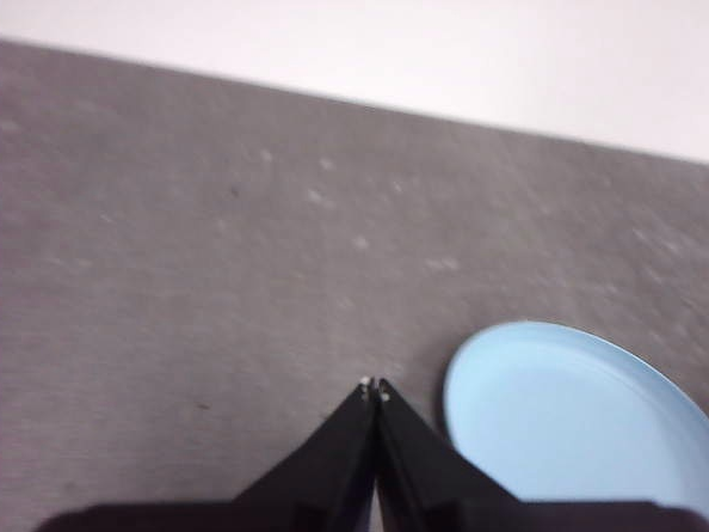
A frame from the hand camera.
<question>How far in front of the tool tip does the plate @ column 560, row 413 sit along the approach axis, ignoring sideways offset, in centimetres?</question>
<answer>about 21.8cm</answer>
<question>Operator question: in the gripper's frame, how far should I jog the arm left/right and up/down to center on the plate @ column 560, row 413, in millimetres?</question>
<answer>133mm to the right, then 148mm down</answer>
